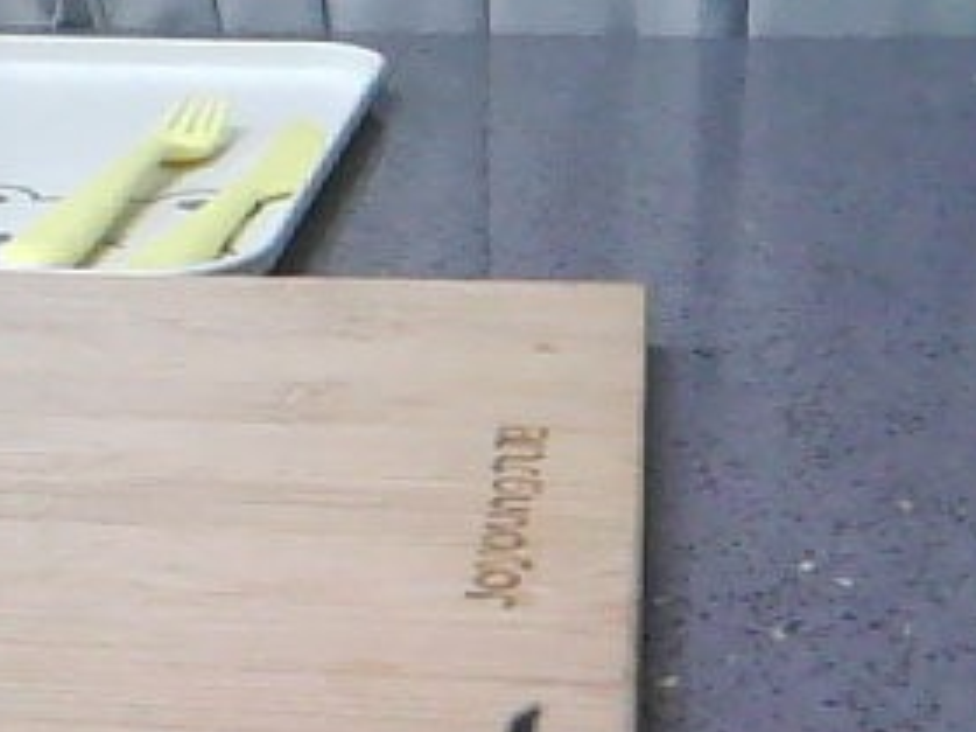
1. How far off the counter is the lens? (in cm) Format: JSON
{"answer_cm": 16.1}
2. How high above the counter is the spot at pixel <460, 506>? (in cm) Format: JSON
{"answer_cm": 1.6}
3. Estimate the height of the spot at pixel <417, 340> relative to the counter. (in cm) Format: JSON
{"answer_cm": 1.5}
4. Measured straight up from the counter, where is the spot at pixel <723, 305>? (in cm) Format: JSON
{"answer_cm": 0.0}
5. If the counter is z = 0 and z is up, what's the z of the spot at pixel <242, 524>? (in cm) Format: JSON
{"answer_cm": 1.6}
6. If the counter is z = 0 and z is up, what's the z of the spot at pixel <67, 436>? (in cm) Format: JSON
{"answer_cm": 1.5}
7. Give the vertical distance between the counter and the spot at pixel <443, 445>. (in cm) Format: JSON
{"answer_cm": 1.6}
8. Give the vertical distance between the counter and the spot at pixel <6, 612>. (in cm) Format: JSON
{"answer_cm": 1.6}
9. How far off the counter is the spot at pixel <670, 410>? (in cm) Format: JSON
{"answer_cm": 0.0}
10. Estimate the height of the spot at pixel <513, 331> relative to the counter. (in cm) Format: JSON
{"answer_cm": 1.6}
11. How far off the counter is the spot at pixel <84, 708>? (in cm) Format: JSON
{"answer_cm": 1.6}
